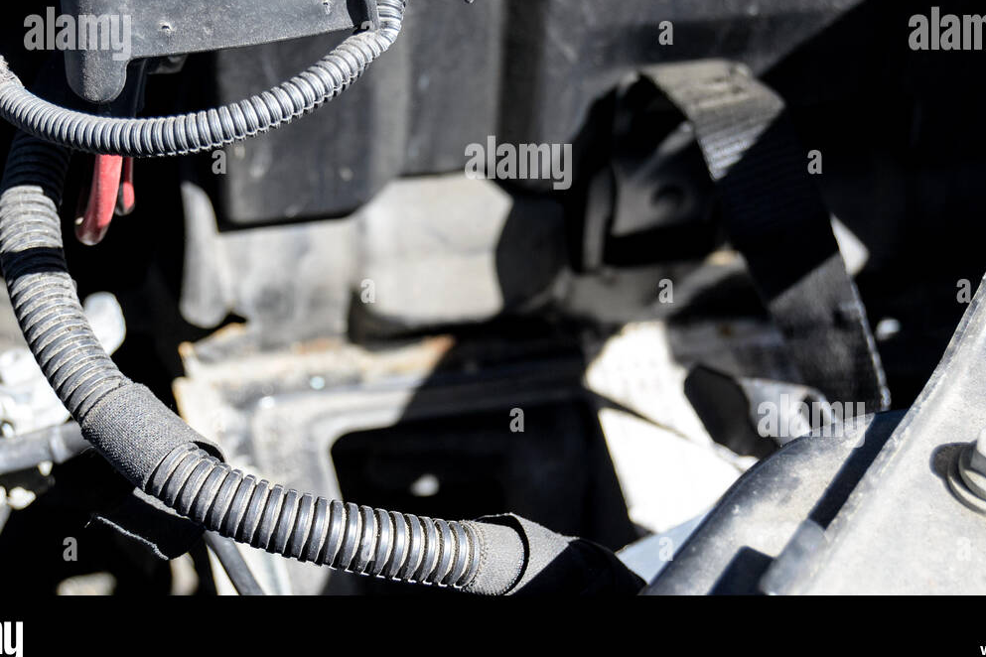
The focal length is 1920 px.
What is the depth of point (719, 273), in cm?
52.2
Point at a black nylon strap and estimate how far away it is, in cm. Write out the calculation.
Position in the image: (779, 225)
Opposite edges: (699, 61), (870, 409)
Size in the image = √((870 - 699)² + (409 - 61)²) = 388 px
Real size ≈ 8.9 cm
Distance = focal length · real size / size in the image = 1920 · 8.9 / 388 = 44.0 cm
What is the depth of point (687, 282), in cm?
52.3
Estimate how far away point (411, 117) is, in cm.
47.7
